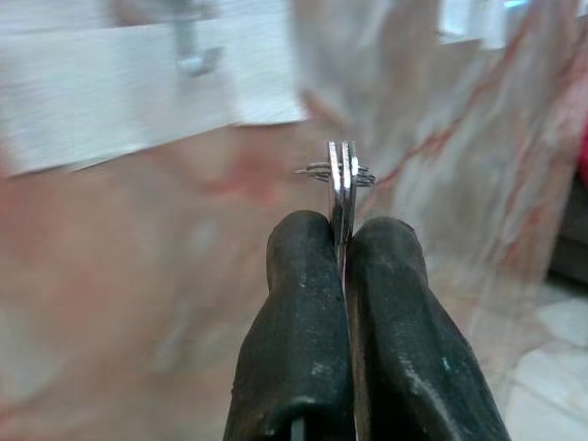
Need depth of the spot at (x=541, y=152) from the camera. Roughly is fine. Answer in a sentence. The spot at (x=541, y=152) has a depth from the camera of 49 centimetres.
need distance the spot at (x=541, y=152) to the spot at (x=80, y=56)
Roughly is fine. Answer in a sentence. Between the spot at (x=541, y=152) and the spot at (x=80, y=56), the distance is 51 centimetres.
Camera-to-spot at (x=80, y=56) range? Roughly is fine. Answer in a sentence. The distance from the camera to the spot at (x=80, y=56) is 12 centimetres.
